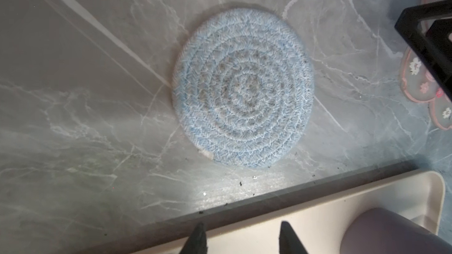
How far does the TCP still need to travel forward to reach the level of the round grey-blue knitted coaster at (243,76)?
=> 8.0cm
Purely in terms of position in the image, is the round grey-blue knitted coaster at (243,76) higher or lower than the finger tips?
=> higher
